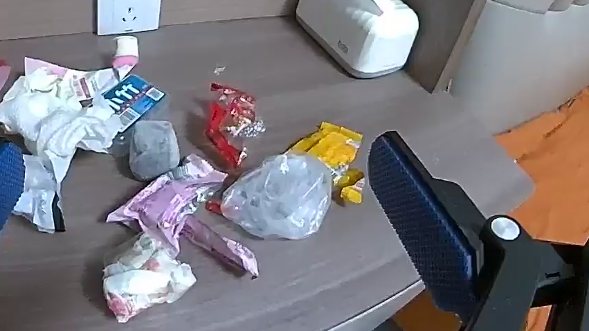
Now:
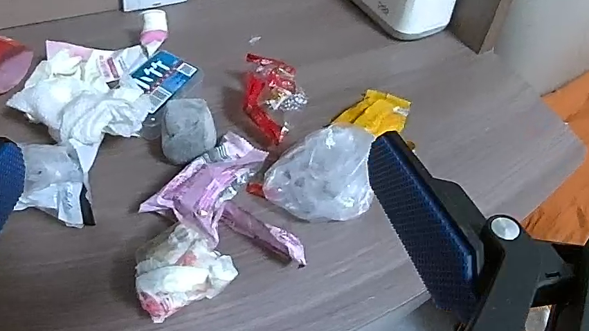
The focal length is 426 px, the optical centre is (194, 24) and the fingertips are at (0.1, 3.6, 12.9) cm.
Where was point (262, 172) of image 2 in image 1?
[221, 191]
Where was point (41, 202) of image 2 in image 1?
[18, 206]
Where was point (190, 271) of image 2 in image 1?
[153, 276]
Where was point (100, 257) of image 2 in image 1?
[69, 260]
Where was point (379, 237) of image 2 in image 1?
[332, 254]
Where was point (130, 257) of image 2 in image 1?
[97, 262]
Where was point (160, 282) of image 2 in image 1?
[126, 284]
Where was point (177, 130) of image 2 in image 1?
[144, 148]
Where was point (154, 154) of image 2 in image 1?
[121, 170]
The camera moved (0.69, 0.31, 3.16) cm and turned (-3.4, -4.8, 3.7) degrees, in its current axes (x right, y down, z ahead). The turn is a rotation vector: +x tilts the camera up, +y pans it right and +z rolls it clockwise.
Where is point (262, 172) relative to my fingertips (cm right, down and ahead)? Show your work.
In image 1: (221, 191)
Lens distortion: too large to triangulate
Depth by eye ~ 34.2 cm
Right of the camera ~ 5.8 cm
Down from the camera ~ 12.5 cm
Offset = (right, down, depth) - fingertips = (5.8, 12.5, 34.2) - (0.1, 3.6, 12.9) = (5.7, 8.9, 21.3) cm
If I closed now, would that point be between the fingertips? no
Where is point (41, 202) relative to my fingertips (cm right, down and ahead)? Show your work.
In image 1: (18, 206)
Lens distortion: too large to triangulate
Depth by eye ~ 26.7 cm
Right of the camera ~ -10.8 cm
Down from the camera ~ 12.5 cm
Offset = (right, down, depth) - fingertips = (-10.8, 12.5, 26.7) - (0.1, 3.6, 12.9) = (-10.9, 8.9, 13.8) cm
If I closed now, would that point be between the fingertips? no
